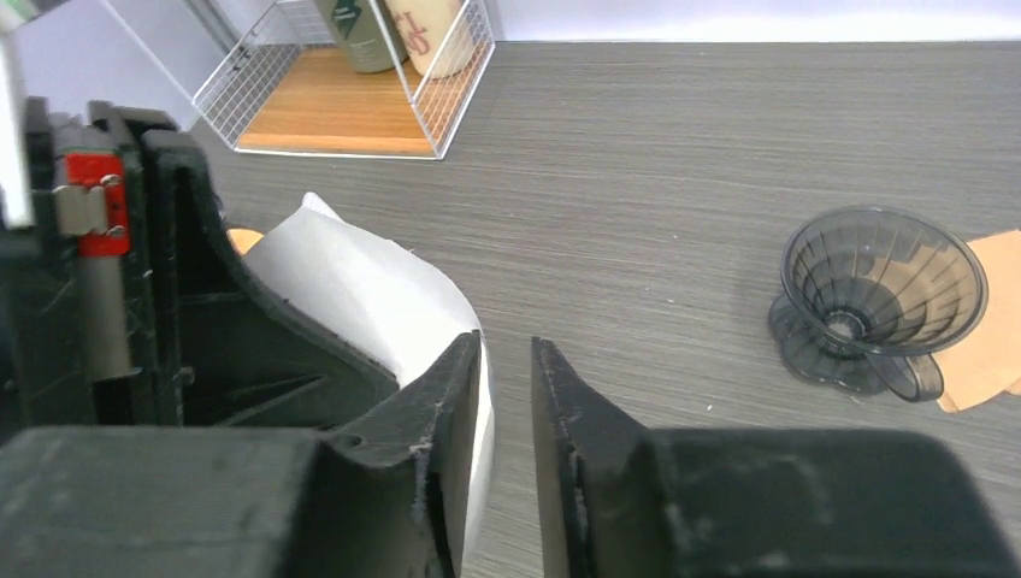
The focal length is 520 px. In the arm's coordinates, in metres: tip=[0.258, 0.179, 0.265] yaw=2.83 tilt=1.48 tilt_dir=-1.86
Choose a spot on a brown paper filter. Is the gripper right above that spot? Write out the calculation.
Brown paper filter: pixel (980, 364)
Spot straight below the gripper: (607, 517)
Offset right in the image ~ 0.255 m
Offset up in the image ~ 0.082 m
Image right, in the arm's axes = (cos(yaw), sin(yaw)) = (cos(2.83), sin(2.83)) = (-0.952, 0.307)
Image up, in the arm's axes = (-sin(yaw), cos(yaw)) = (-0.307, -0.952)
Move = offset right * image right + offset up * image up = 0.255 * (-0.952, 0.307) + 0.082 * (-0.307, -0.952) = (-0.268, 0.000) m
Target = tip + move = (0.258, 0.179) + (-0.268, 0.000) = (-0.010, 0.179) m
Length of the move = sqrt((-0.268)**2 + 0.000**2) = 0.268 m
Lined up (within 0.02 m)? 0.268 >= 0.02, so no
